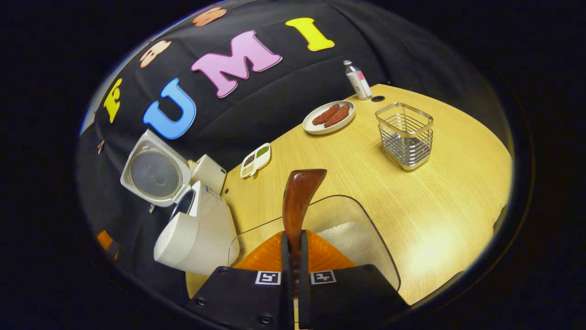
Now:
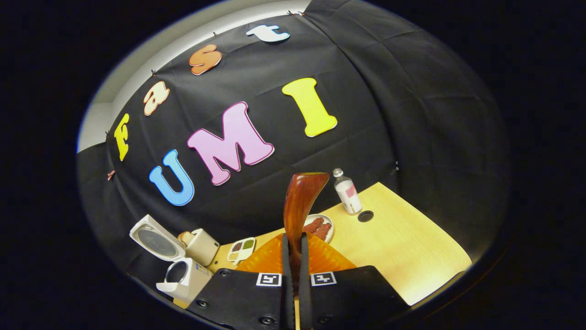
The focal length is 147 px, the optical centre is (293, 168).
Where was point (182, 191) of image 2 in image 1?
[182, 117]
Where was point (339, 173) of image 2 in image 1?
[348, 62]
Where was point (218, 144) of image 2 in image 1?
[225, 60]
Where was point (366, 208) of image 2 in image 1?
[376, 95]
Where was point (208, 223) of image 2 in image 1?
[212, 148]
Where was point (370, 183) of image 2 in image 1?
hidden
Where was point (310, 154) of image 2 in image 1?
[315, 62]
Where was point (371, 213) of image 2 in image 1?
[382, 98]
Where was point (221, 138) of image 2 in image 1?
[229, 55]
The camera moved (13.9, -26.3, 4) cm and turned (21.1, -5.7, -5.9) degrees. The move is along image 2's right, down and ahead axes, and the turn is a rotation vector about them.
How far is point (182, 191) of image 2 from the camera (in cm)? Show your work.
In image 1: (182, 117)
Lens distortion: too large to triangulate
Depth ≈ 64.6 cm
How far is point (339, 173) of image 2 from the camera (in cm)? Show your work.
In image 1: (348, 62)
Lens distortion: too large to triangulate
Depth ≈ 43.5 cm
